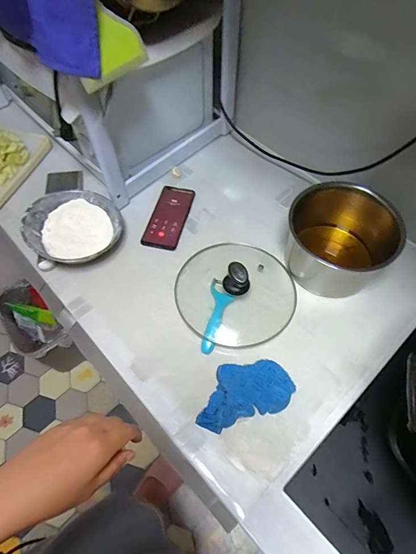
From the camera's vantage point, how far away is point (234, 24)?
0.72 metres

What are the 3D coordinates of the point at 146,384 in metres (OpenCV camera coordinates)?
(-0.102, 0.177, 0.591)

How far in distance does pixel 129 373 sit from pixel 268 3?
0.75 meters

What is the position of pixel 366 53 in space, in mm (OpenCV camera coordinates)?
(348, -492, 789)

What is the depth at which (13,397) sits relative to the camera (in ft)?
4.33

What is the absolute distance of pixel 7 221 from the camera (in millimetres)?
766

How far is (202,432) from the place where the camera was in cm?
55.6

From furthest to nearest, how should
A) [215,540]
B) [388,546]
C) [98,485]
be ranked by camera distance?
[215,540], [388,546], [98,485]

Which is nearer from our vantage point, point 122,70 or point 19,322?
point 122,70

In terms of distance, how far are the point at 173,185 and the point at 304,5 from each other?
444 millimetres

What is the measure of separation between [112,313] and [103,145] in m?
0.32

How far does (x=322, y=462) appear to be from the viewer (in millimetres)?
532

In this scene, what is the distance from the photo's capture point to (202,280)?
0.69 m

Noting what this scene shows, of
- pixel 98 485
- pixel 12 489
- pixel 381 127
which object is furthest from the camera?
pixel 381 127

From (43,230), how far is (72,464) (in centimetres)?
53.0

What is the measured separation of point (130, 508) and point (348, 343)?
0.55 metres

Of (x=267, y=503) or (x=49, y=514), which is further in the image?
(x=267, y=503)

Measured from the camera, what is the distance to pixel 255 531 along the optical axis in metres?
0.50

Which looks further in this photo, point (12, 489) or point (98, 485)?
point (98, 485)

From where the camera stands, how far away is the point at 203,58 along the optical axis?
2.458ft

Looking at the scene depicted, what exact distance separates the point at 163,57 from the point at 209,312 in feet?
1.62

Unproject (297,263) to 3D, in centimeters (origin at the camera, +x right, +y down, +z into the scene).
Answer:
(17.1, -2.6, 68.8)

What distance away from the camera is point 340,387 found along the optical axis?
58.8 centimetres
